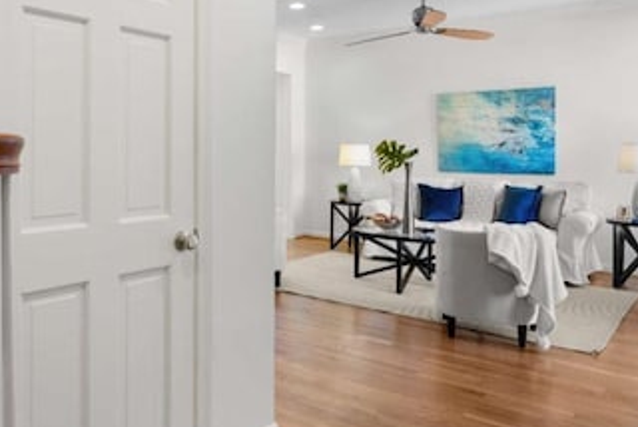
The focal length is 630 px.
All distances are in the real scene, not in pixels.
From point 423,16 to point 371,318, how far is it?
238 cm

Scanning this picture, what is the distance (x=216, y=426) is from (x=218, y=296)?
0.48 m

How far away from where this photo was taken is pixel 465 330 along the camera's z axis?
4479 millimetres

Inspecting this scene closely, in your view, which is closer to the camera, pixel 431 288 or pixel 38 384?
pixel 38 384

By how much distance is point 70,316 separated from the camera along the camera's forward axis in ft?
5.83

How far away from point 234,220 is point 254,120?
404 mm

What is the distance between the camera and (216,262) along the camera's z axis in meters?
2.31

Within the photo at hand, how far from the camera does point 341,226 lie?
822cm

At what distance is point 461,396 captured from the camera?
3336mm

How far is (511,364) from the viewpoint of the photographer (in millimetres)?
3837

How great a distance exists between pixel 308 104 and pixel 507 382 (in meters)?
5.48

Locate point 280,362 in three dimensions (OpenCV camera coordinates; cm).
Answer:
(-24, 84, 370)

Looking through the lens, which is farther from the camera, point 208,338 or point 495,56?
point 495,56

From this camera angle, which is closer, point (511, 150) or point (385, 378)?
point (385, 378)

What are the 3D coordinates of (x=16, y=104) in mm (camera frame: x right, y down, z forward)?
(-807, -288, 1555)

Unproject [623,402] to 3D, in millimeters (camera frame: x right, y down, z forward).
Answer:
(1430, 885, 3385)

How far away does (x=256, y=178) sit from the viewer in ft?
8.15

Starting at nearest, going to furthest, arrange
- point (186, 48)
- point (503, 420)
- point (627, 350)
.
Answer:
1. point (186, 48)
2. point (503, 420)
3. point (627, 350)

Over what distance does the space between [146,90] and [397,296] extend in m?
3.67

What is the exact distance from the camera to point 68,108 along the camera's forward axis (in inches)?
67.0

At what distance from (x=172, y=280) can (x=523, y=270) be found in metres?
2.47

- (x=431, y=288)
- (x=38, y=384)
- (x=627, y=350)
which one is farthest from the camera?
(x=431, y=288)

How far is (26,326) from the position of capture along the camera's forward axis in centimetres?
165
